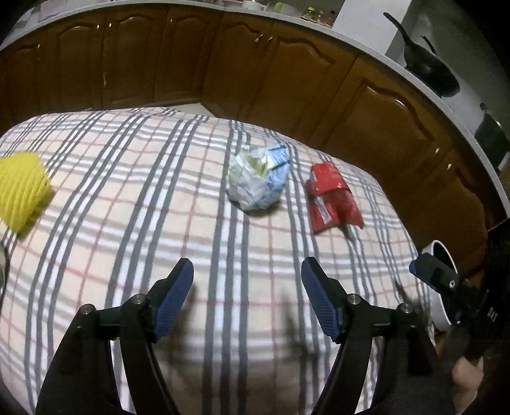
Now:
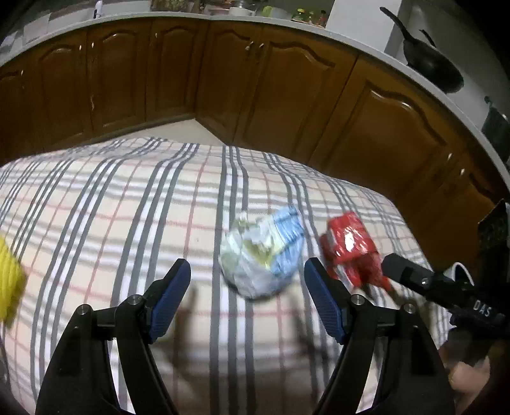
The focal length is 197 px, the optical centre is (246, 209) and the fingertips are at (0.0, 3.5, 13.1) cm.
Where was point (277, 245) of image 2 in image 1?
[269, 163]
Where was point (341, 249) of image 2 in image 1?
[320, 185]
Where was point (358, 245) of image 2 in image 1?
[335, 184]
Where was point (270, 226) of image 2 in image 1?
[265, 151]
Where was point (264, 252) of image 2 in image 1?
[260, 166]
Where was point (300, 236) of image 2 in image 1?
[286, 162]
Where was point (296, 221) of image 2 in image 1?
[284, 152]
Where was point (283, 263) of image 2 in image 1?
[274, 178]
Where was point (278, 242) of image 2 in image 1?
[270, 161]
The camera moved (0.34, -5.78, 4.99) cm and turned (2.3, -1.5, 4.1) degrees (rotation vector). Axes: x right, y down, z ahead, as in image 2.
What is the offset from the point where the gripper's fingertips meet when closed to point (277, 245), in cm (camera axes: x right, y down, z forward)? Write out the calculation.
Same point in image 1: (269, 163)
Lens distortion: small
Without the rotation = (269, 163) rotated by (-2.3, 1.5, -4.1) degrees = (271, 169)
Disparity in y = 169 − 245 = -76 px
Pixels from centre = 169 − 209 = -40 px
Depth = (focal length × move down − pixels from centre × move ahead) ÷ disparity = (197 × (-5.78) − (-40) × 4.99) ÷ (-76) = (-1138.66 − (-199.6)) ÷ (-76) = -939.06 ÷ (-76) = 12.4 cm
Right of the camera = (x − centre x) × depth ÷ focal length = (277 − 246) × 12.4 ÷ 197 = 2.0 cm
Down from the camera = (y − centre y) × depth ÷ focal length = (245 − 209) × 12.4 ÷ 197 = 2.3 cm
Offset = (right, down, depth) − fingertips = (2.0, 2.3, 12.4) − (0.0, 3.5, 13.1) = (2.0, -1.2, -0.7) cm
Between the fingers? maybe
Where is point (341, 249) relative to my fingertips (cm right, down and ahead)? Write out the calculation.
Same point in image 1: (320, 185)
Lens distortion: too large to triangulate
Depth by eye ≈ 14.8 cm
Right of the camera ≈ 7.9 cm
Down from the camera ≈ 3.3 cm
Offset = (right, down, depth) − fingertips = (7.9, 3.3, 14.8) − (0.0, 3.5, 13.1) = (7.9, -0.2, 1.7) cm
Between the fingers? no
